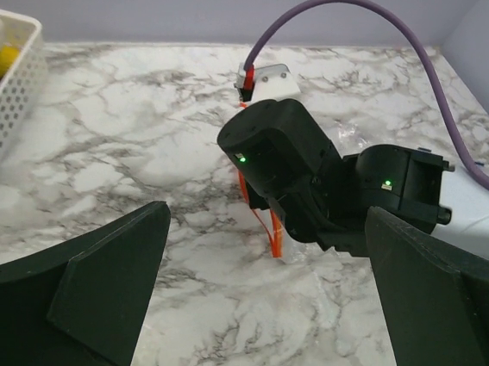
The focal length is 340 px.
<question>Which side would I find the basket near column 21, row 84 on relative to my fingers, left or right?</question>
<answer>Left.</answer>
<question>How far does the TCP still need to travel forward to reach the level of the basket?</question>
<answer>27 centimeters.</answer>
